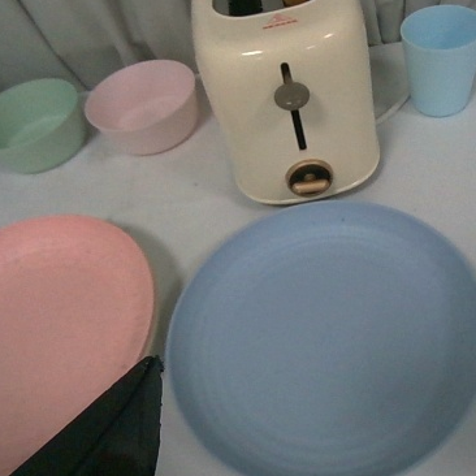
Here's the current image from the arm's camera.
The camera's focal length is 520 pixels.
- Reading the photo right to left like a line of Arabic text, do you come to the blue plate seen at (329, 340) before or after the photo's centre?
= before
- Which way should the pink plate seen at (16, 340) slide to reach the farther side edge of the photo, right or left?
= right
